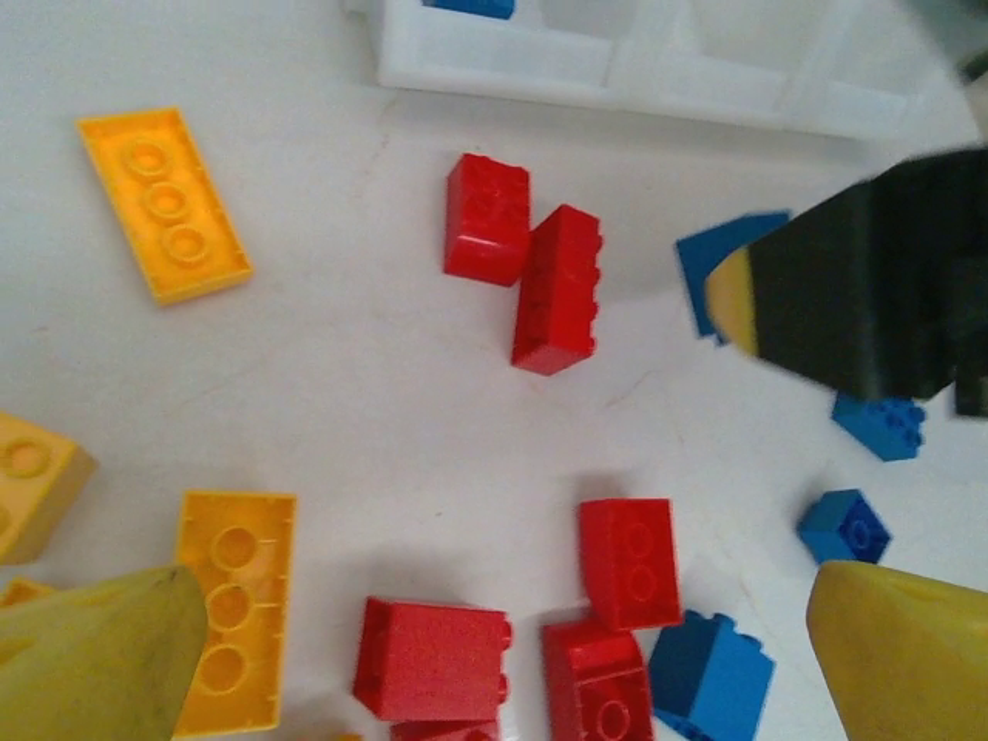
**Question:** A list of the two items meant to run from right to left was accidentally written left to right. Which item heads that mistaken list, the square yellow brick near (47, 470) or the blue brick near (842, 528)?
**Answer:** the square yellow brick

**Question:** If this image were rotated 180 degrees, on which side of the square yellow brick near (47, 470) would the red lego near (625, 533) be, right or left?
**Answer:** left

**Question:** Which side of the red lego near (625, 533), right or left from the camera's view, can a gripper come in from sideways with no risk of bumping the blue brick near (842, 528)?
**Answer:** left

